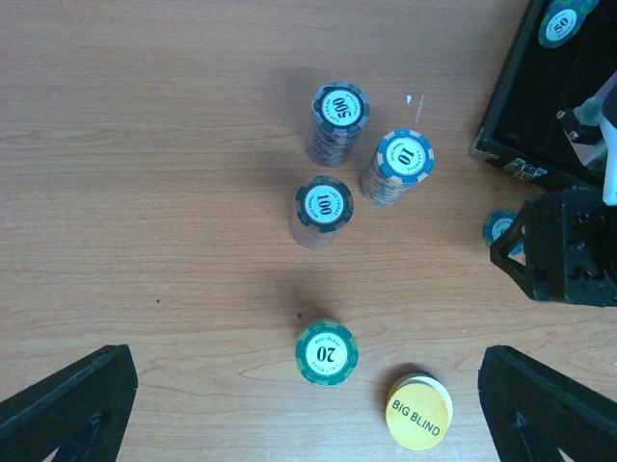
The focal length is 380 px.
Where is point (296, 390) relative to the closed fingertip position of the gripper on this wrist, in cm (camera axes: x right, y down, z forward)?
(-0.7, 8.9, 20.0)

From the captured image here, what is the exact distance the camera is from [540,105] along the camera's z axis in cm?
33.1

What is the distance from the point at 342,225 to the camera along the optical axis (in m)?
0.250

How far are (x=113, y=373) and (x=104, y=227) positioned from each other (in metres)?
0.255

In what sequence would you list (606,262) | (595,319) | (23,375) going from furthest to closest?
(595,319) > (23,375) > (606,262)

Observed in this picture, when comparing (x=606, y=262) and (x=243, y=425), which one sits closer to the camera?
(x=606, y=262)

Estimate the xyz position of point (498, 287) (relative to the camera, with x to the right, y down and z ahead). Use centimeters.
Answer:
(16.4, 4.6, 31.7)

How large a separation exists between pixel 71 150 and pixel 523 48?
1.317 ft

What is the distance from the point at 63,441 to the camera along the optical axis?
0.070 meters

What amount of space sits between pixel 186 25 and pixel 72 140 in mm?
144

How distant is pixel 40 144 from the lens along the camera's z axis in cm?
31.5

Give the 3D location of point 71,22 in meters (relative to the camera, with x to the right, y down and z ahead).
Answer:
(-0.209, -0.189, 0.335)

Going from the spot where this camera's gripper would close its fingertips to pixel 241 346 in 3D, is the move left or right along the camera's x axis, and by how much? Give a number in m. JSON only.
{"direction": "left", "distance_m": 0.051}

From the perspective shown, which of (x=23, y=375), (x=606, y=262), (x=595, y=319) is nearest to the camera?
(x=606, y=262)

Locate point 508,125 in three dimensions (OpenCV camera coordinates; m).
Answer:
(0.174, -0.092, 0.319)

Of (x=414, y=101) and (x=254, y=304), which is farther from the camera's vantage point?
(x=414, y=101)

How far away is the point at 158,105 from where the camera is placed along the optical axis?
32.7 cm

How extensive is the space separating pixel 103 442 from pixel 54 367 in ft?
0.855

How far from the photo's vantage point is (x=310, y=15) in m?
0.349

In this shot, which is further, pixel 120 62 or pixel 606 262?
pixel 120 62

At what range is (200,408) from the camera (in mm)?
289

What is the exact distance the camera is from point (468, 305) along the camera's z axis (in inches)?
12.34

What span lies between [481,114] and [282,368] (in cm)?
28.4

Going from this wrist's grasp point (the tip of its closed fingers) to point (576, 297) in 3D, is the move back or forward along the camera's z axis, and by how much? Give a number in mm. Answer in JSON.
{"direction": "forward", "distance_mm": 107}

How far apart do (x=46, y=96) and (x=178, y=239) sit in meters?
0.172

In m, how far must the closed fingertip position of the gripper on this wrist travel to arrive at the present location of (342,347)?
0.148

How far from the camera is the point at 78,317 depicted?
29.5 centimetres
